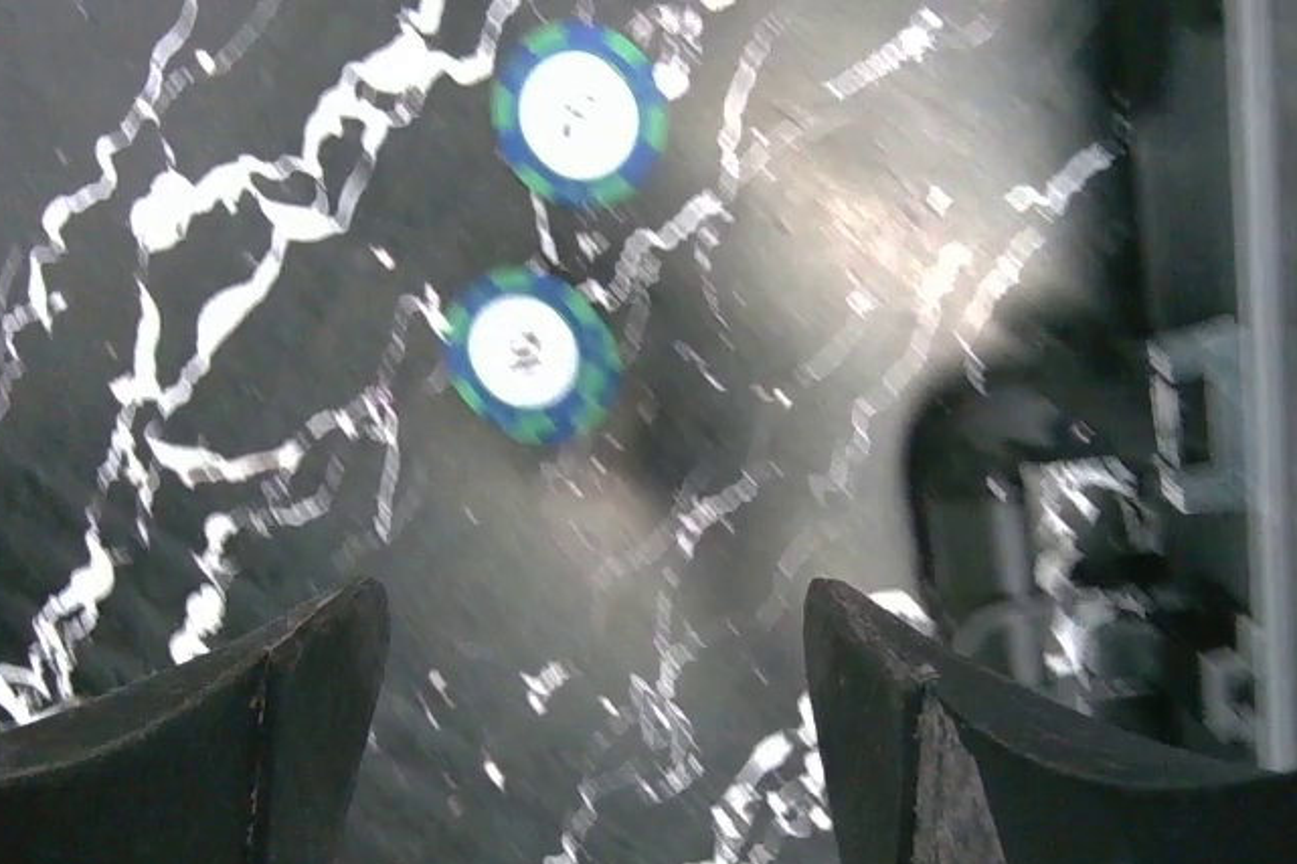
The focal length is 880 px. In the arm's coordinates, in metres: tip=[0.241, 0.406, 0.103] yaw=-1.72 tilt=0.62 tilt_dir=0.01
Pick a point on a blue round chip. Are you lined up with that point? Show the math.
Blue round chip: at (579, 102)
Spot straight below the gripper: (638, 476)
Error right in the image ≈ -0.014 m
Error up in the image ≈ 0.091 m
Image right, in the arm's axes = (cos(yaw), sin(yaw)) = (cos(-1.72), sin(-1.72)) = (-0.149, -0.989)
Image up, in the arm's axes = (-sin(yaw), cos(yaw)) = (0.989, -0.149)
Move = error right · image right + error up · image up = -0.014 · (-0.149, -0.989) + 0.091 · (0.989, -0.149) = (0.092, 0.000) m
New position = tip + move = (0.241, 0.406) + (0.092, 0.000) = (0.333, 0.406) m
Distance to move = √(0.092² + 0.000²) = 0.092 m
Lined up (within 0.02 m)? 0.092 ≥ 0.02, so no
